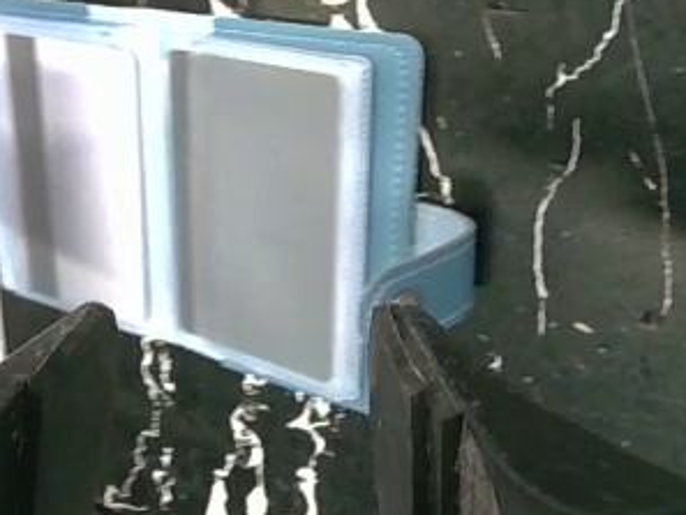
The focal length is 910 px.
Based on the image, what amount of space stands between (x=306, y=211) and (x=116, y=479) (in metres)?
0.154

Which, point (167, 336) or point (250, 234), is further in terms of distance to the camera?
point (167, 336)

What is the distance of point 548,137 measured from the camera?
0.671 feet

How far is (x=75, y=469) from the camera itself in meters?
0.119

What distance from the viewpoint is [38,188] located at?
0.276 meters

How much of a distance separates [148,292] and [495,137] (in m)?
0.118

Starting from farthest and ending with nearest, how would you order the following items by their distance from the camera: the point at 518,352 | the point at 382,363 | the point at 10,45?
the point at 10,45
the point at 518,352
the point at 382,363

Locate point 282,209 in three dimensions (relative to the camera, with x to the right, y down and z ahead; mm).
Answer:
(-16, -13, 233)

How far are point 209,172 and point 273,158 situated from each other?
0.023 metres

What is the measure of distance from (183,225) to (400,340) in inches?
5.46

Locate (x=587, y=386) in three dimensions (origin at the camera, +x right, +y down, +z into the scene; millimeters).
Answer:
(59, 31, 224)

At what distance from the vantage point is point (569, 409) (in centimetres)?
22.9

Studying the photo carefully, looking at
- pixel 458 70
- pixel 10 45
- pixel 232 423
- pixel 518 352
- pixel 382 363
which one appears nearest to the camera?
pixel 382 363

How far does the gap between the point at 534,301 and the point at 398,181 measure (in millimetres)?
44

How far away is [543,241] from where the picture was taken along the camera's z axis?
21.5cm

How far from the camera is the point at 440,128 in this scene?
0.216 meters

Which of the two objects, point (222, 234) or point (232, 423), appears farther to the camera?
point (232, 423)

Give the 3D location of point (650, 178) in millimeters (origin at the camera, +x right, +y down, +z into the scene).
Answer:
(66, -17, 198)

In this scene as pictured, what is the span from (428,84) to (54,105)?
0.115 metres

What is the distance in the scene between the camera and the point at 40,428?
0.331ft

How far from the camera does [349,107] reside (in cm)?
21.3

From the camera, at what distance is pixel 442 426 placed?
3.84 inches

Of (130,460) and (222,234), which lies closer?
(222,234)
